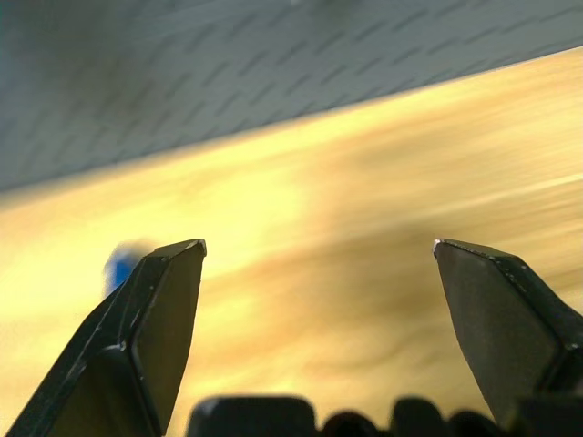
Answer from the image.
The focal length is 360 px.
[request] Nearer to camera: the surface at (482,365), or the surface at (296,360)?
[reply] surface at (482,365)
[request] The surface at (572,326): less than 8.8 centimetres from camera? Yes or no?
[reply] yes
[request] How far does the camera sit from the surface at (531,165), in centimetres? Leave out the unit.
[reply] 20.5
